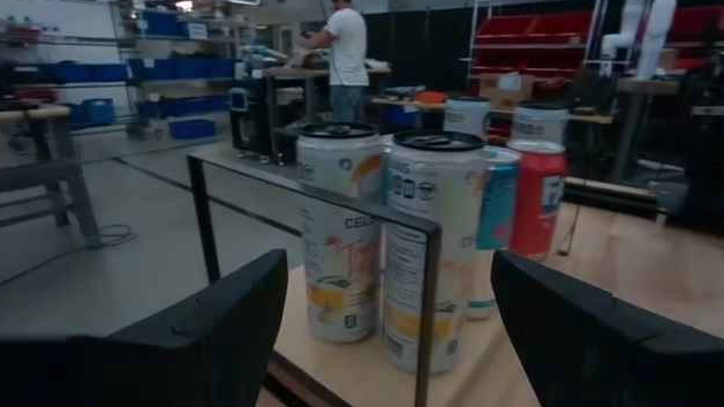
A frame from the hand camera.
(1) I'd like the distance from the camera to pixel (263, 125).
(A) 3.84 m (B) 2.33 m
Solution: A
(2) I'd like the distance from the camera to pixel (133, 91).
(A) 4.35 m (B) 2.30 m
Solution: A
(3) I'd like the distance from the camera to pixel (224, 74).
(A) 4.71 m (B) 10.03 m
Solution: A
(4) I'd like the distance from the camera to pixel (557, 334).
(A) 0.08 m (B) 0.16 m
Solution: A
